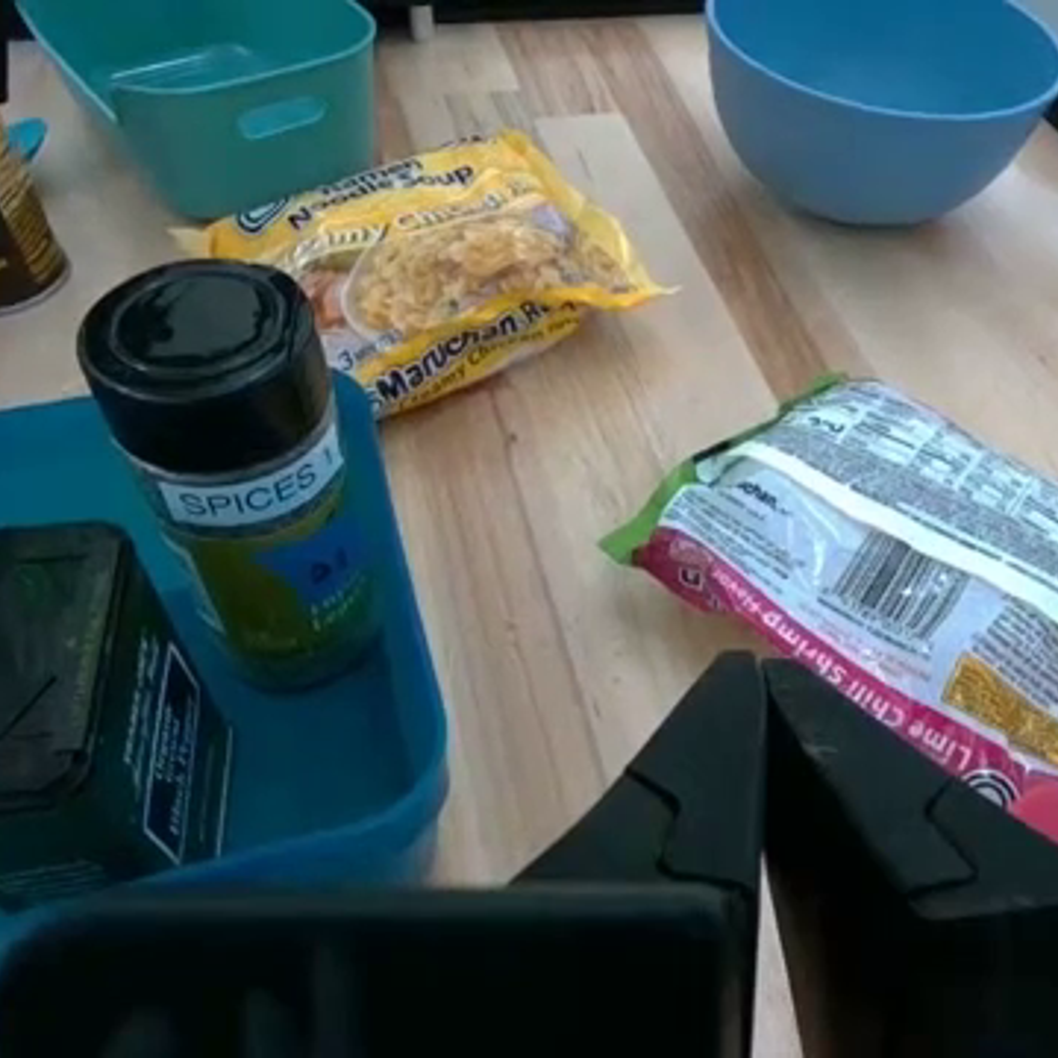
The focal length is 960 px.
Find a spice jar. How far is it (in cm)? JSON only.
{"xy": [198, 342], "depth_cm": 18.5}
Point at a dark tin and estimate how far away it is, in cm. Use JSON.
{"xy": [57, 774], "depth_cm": 15.2}
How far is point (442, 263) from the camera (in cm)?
31.1
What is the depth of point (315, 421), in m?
0.200
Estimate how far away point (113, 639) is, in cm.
17.1
